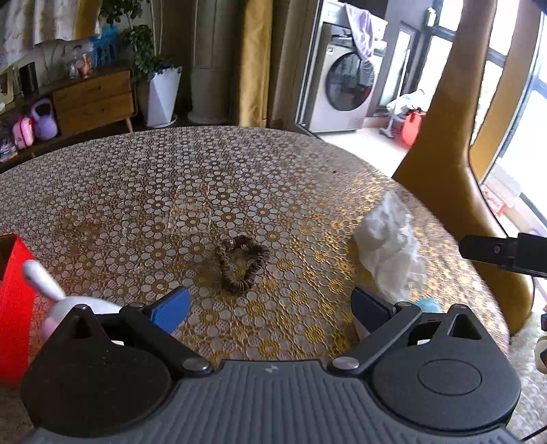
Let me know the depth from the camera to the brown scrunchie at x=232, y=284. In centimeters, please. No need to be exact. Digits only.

26

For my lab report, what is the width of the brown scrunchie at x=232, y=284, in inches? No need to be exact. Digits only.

2

